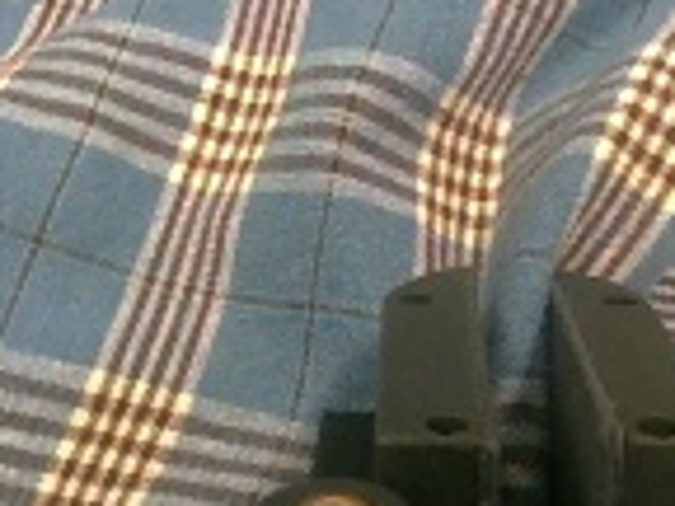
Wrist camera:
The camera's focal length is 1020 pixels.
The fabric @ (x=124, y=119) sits thirteen centimetres from the camera.
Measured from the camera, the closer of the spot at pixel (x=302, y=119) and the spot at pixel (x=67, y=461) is the spot at pixel (x=67, y=461).
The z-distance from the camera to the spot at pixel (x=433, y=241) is twelve centimetres.
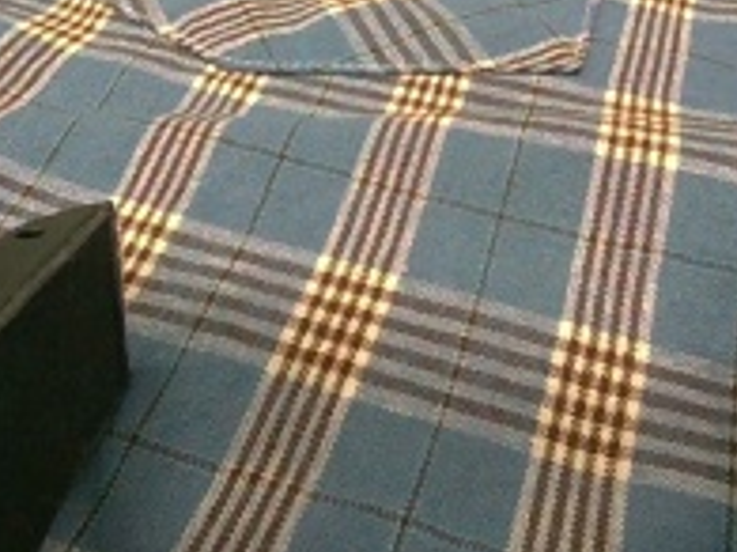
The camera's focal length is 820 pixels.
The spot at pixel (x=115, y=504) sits nine centimetres from the camera.
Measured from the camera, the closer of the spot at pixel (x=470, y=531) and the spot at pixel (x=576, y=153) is the spot at pixel (x=470, y=531).
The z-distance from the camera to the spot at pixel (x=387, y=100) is thirteen centimetres.
